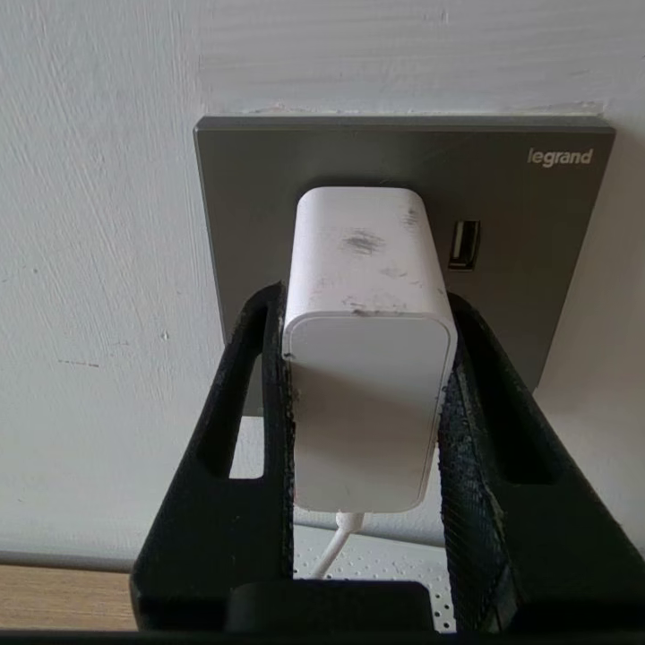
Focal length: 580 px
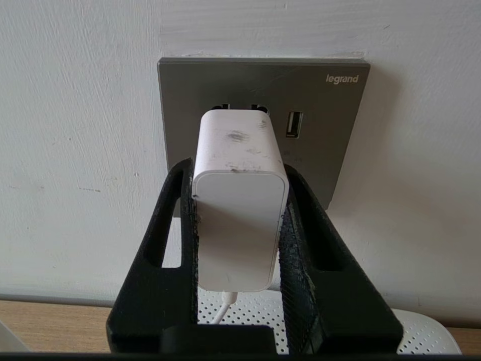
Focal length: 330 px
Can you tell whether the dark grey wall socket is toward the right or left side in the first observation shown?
right
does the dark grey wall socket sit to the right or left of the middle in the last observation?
right
